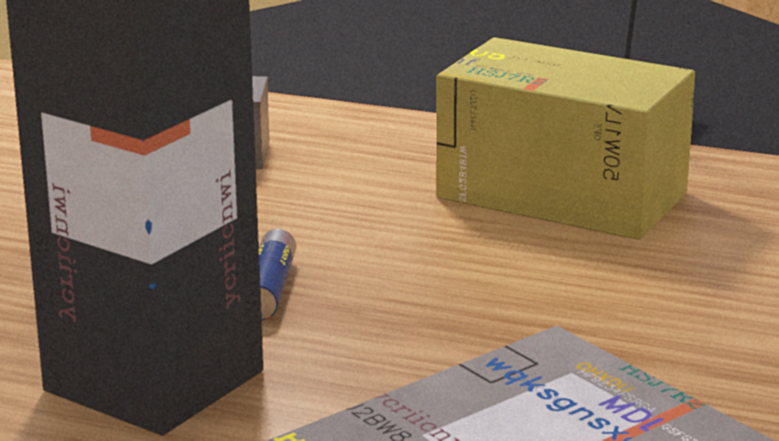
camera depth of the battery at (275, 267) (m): 0.893
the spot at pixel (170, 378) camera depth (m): 0.777
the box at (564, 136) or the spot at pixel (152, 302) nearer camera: spot at pixel (152, 302)
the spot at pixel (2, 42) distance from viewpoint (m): 3.801
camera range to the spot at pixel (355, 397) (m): 0.813
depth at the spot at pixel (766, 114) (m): 1.123
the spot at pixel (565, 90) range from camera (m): 0.957
